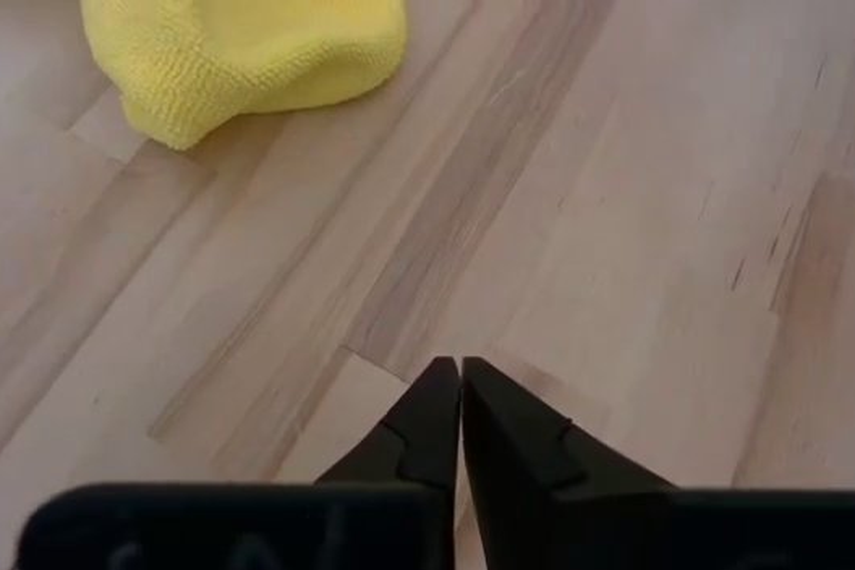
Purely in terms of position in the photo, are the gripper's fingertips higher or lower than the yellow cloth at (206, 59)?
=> lower
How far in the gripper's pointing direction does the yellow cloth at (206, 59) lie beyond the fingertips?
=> 0.056 meters
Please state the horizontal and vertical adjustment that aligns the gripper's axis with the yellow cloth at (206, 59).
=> left: 0.067 meters, up: 0.068 meters
